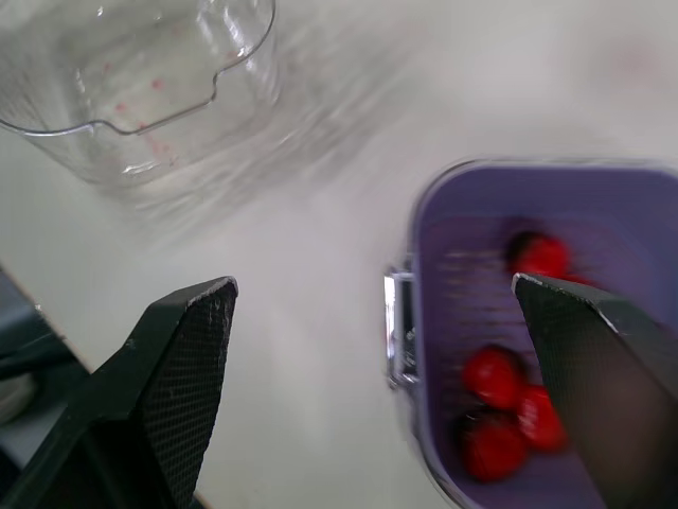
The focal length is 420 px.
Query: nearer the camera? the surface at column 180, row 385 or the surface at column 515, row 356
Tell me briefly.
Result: Should be the surface at column 180, row 385.
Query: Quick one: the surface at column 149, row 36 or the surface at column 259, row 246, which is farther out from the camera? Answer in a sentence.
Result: That would be the surface at column 149, row 36.
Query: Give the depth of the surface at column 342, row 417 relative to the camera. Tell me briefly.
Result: 21.6 cm, roughly.
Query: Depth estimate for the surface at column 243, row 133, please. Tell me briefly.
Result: 26.5 cm, roughly.
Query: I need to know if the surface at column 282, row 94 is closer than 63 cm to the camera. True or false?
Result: true
